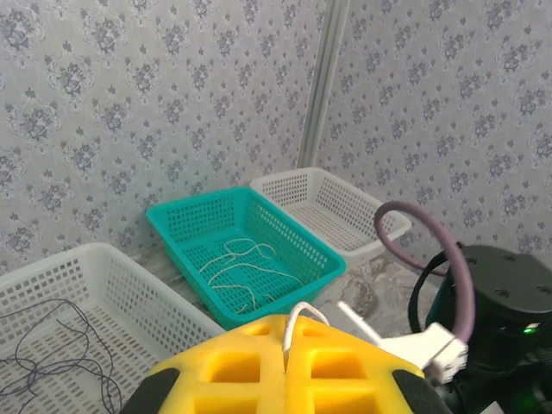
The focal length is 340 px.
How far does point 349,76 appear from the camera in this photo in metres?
0.872

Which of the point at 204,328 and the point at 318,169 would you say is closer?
the point at 204,328

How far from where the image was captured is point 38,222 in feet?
1.894

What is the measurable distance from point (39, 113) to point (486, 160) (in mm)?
821

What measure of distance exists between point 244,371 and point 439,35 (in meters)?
0.816

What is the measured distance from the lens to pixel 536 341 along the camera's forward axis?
0.190 meters

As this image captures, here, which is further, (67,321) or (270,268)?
(270,268)

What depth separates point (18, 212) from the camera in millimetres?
548

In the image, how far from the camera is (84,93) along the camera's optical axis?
1.769 ft

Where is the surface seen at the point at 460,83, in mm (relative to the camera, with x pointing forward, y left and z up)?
(697, -374, 259)

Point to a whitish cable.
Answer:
[293,319]

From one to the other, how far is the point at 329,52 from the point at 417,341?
85.6 centimetres

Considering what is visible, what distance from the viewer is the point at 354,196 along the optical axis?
915 millimetres

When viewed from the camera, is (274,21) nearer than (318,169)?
Yes

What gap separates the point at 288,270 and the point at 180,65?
0.465m

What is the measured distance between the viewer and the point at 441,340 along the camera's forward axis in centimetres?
15.5

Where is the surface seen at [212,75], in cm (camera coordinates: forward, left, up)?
(68.9, 13.8, 27.0)

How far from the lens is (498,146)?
0.678 meters
